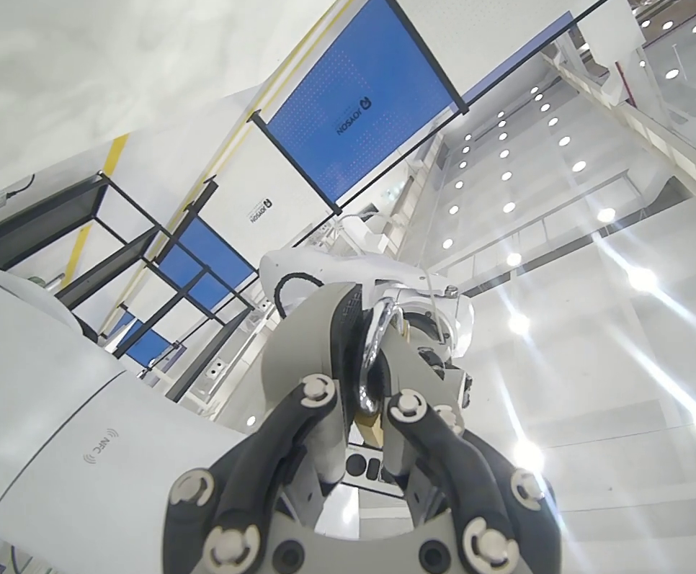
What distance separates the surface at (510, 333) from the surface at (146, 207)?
833.4 cm
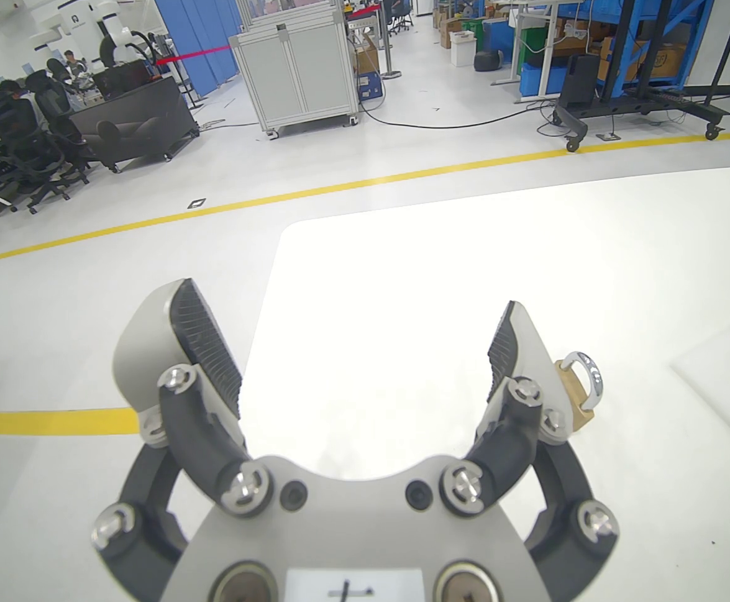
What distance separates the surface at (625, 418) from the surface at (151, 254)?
233.0 cm
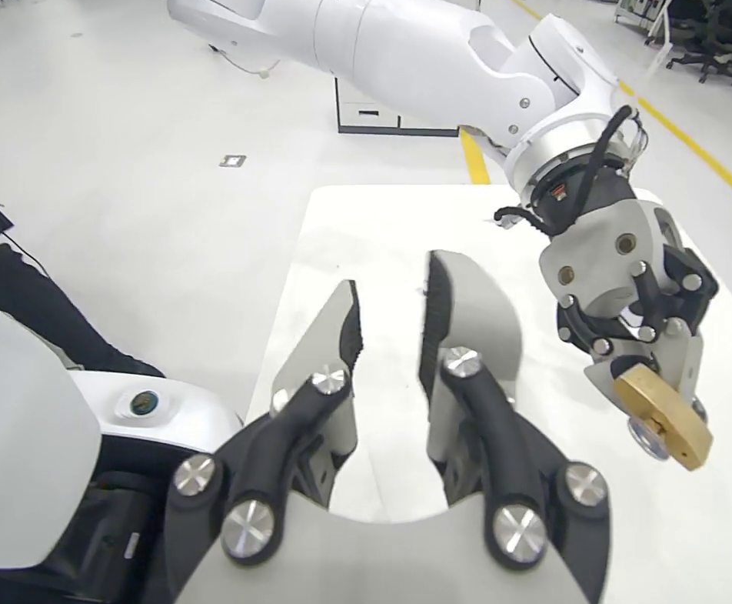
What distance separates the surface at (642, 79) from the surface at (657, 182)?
161.6 cm
